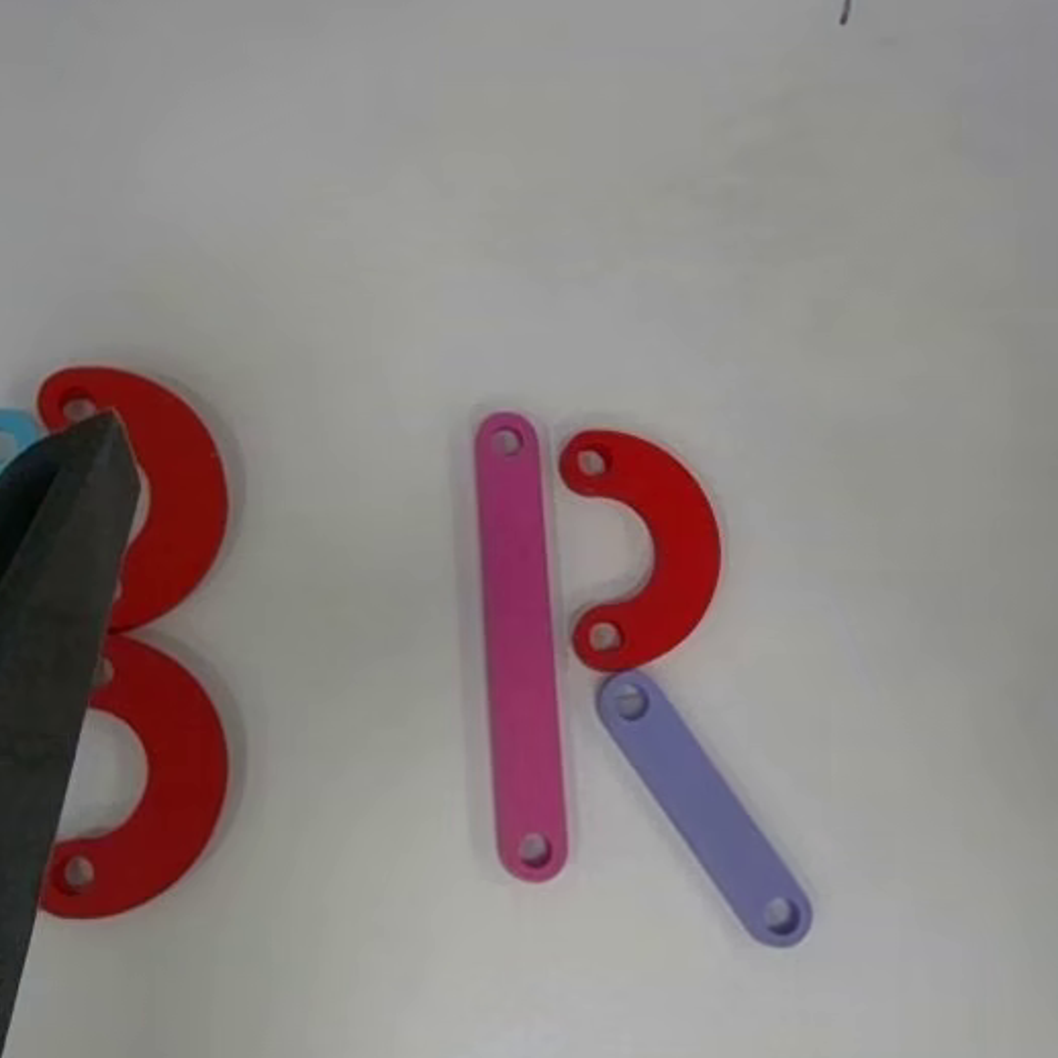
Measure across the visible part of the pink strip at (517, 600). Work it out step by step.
True size ~ 13.0 cm
Edges: (505, 413), (535, 881)
Apparent size = sqrt((535 - 505)**2 + (881 - 413)**2) = 469 px
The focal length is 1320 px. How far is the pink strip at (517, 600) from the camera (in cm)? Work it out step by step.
Depth = focal length * true size / apparent size = 1320 * 13.0 / 469 = 36.6 cm
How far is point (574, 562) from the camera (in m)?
0.38
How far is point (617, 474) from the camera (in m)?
0.38
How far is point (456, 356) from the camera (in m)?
0.38
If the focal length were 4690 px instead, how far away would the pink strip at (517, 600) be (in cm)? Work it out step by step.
Depth = focal length * true size / apparent size = 4690 * 13.0 / 469 = 130.0 cm
